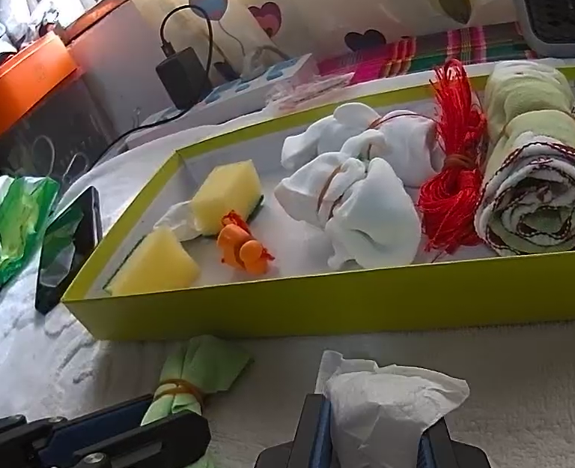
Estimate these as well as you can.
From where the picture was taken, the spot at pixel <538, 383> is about 12.2 cm away.
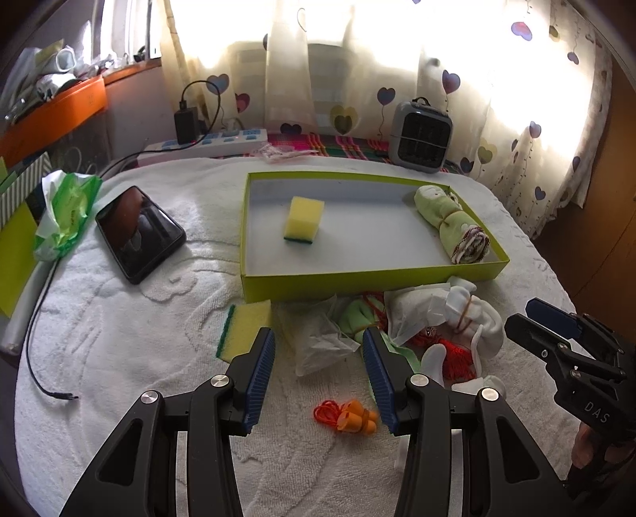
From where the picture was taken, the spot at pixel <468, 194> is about 37.2 cm away.
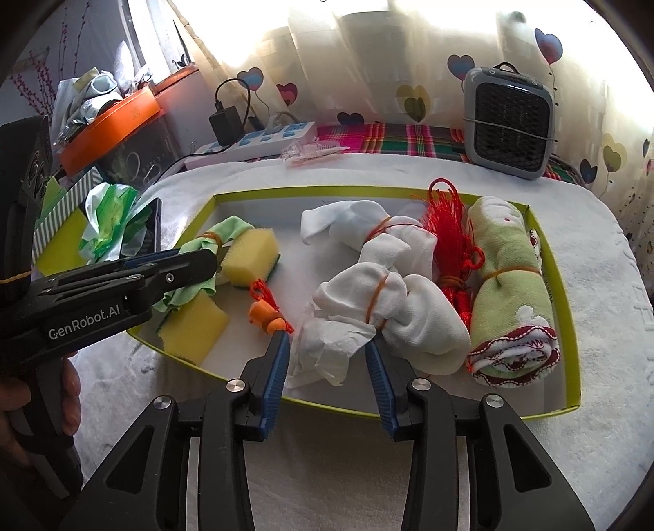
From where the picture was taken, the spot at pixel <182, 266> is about 12.2 cm away.
